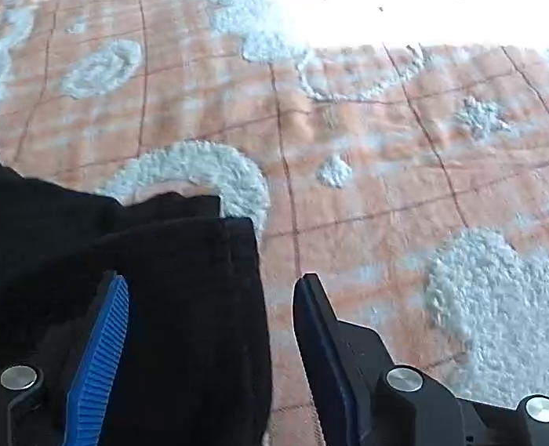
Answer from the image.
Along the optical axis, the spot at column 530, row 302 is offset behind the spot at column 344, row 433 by 10 centimeters.
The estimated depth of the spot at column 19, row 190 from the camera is 22 centimeters.
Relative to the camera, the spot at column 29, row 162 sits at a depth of 26 centimeters.
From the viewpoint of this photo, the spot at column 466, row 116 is 25 centimeters away.
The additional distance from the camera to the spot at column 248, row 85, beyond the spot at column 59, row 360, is 20 centimeters.
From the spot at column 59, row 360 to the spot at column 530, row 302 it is 18 centimeters.
